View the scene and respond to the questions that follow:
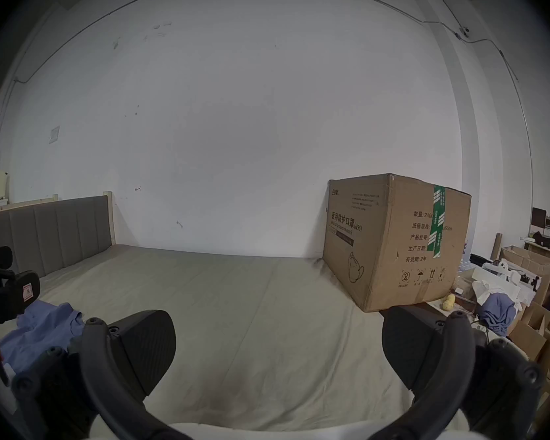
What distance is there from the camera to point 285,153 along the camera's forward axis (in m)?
1.078

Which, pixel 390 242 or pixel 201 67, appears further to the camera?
pixel 201 67

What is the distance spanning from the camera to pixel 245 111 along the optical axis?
3.346 feet

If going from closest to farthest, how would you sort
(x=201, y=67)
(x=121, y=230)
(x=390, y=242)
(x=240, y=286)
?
(x=390, y=242)
(x=240, y=286)
(x=201, y=67)
(x=121, y=230)

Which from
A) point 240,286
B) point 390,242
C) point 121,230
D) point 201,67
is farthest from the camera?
point 121,230

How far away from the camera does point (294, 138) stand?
1065mm

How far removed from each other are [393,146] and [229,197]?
3.880ft

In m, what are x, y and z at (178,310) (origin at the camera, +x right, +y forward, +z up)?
(-0.319, 0.524, -0.299)

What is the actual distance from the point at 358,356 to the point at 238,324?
0.358m

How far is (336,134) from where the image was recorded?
1.070 m

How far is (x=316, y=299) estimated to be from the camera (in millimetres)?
680

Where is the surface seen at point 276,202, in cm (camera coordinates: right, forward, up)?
(0.7, 112.1, 10.8)

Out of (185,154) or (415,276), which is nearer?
(415,276)

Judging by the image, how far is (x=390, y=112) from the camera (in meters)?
1.047

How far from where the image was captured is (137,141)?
98.9 cm

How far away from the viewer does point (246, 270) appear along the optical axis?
2.992ft

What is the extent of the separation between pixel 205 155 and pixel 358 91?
1112mm

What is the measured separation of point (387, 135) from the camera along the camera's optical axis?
1078 millimetres

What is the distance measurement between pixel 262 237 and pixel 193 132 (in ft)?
2.608

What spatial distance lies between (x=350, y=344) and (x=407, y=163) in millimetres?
1283

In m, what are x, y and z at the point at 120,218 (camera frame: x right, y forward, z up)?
(-1.116, 1.060, 0.012)

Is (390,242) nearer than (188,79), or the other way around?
(390,242)

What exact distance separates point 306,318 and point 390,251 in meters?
0.360
